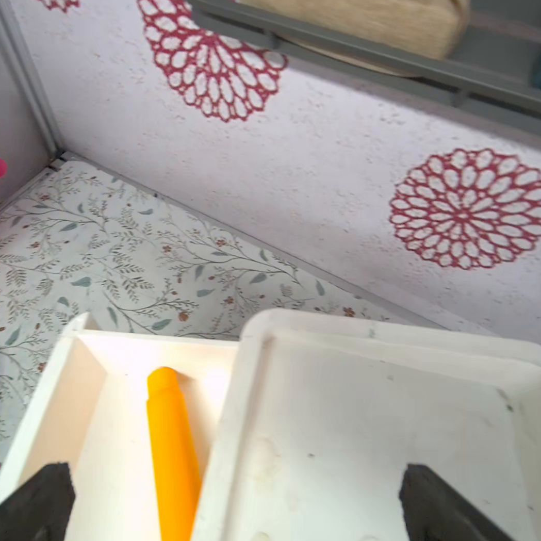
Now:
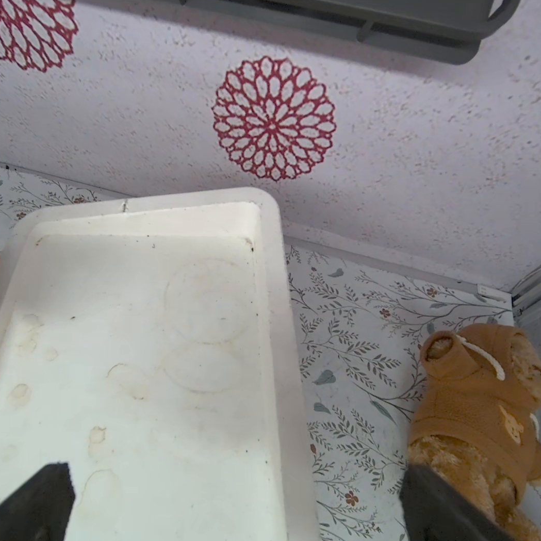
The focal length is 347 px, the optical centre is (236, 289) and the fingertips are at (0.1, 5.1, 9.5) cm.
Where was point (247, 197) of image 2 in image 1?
[534, 358]
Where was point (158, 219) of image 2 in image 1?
[408, 353]
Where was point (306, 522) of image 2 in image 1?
out of view
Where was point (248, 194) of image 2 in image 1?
[535, 354]
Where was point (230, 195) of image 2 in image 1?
[509, 350]
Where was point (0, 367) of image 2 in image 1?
[239, 504]
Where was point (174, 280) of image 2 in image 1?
[420, 430]
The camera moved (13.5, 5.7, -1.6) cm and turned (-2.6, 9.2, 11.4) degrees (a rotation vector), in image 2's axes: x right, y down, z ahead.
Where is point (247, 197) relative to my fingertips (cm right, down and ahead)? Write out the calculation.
Same point in image 1: (534, 358)
Lens distortion: small
Without the rotation = (534, 358) rotated by (2.6, -9.2, -11.4) degrees = (453, 287)
Disparity in x = 453 - 247 = 206 px
Pixels from centre = 453 - 236 = 217 px
Depth = (focal length × move right - pixels from centre × move ahead) / disparity = (347 × 13.5 - 217 × (-1.6)) / 206 = (4684.5 - (-347.2)) / 206 = 5031.7 / 206 = 24.4 cm
Right of the camera ≈ 0.8 cm
Down from the camera ≈ -6.1 cm
From the fingertips = (right, down, depth) - fingertips = (0.8, -6.1, 24.4) - (0.1, 5.1, 9.5) = (0.7, -11.2, 14.9) cm
Between the fingers? no
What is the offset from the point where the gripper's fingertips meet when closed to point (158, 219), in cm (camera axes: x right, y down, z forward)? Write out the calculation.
Same point in image 1: (408, 353)
Lens distortion: small
Without the rotation = (408, 353) rotated by (2.6, -9.2, -11.4) degrees = (350, 306)
Disparity in x = 350 - 158 = 192 px
Pixels from centre = 350 - 236 = 114 px
Depth = (focal length × move right - pixels from centre × move ahead) / disparity = (347 × 13.5 - 114 × (-1.6)) / 192 = (4684.5 - (-182.4)) / 192 = 4866.9 / 192 = 25.3 cm
Right of the camera ≈ -5.7 cm
Down from the camera ≈ -4.8 cm
From the fingertips = (right, down, depth) - fingertips = (-5.7, -4.8, 25.3) - (0.1, 5.1, 9.5) = (-5.8, -9.9, 15.8) cm
Between the fingers? no
